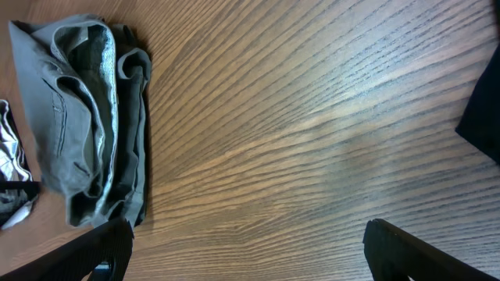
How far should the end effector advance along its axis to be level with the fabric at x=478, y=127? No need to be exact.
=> 6 centimetres
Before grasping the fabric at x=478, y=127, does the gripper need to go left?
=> no
